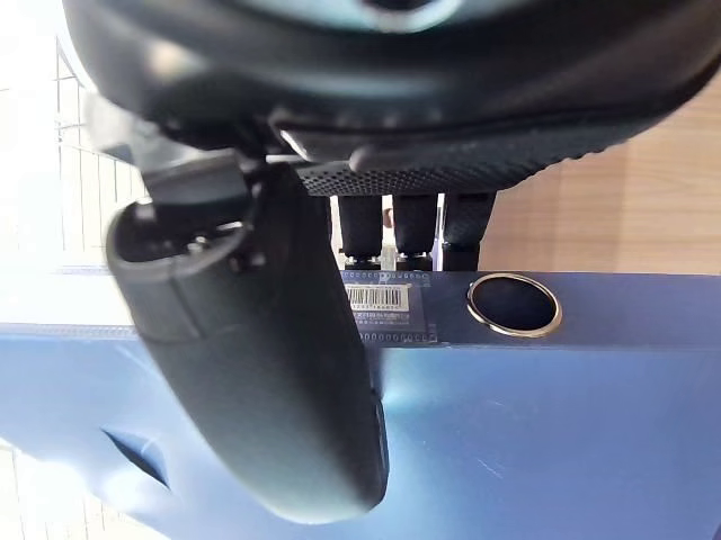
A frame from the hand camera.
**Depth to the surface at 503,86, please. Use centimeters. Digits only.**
5

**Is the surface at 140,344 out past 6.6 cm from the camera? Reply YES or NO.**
YES.

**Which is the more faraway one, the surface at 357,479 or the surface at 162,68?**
surface at 357,479

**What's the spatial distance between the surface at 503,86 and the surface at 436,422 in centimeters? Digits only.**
8

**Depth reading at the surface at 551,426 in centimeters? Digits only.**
10

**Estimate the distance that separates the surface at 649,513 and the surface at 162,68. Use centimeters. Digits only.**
17

